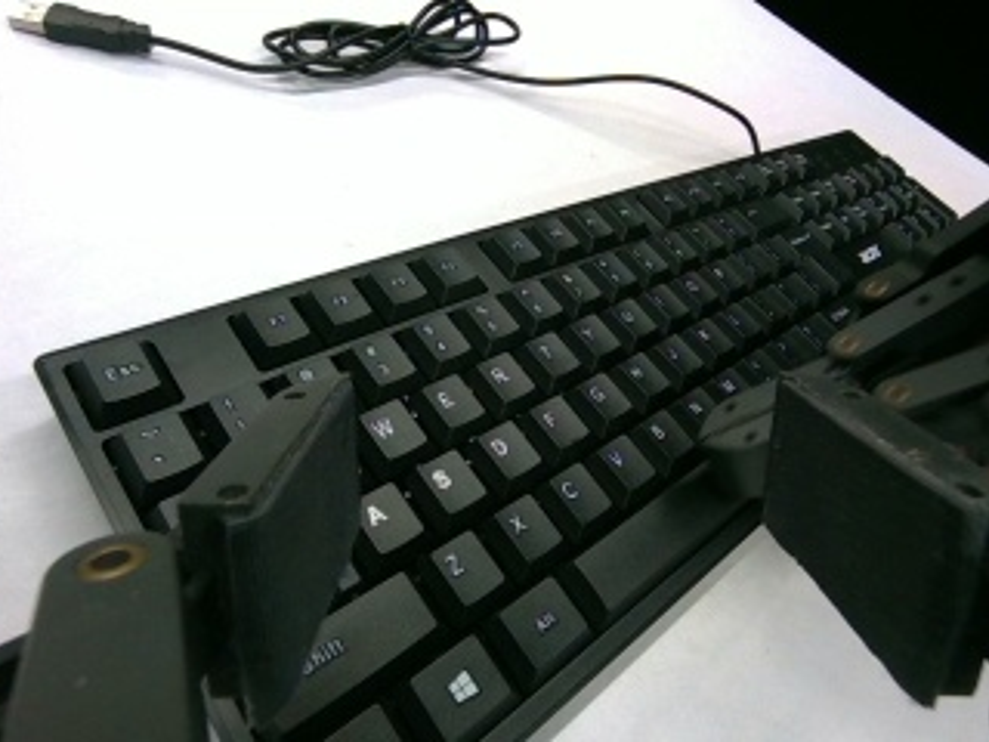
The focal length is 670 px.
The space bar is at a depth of 0.17 m.
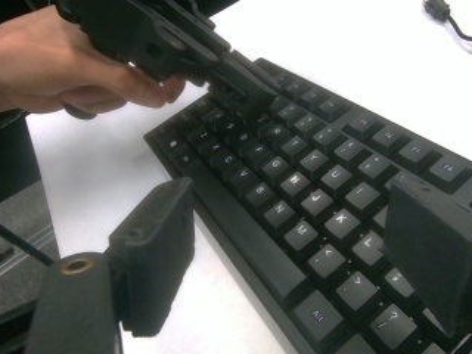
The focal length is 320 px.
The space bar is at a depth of 0.16 m.
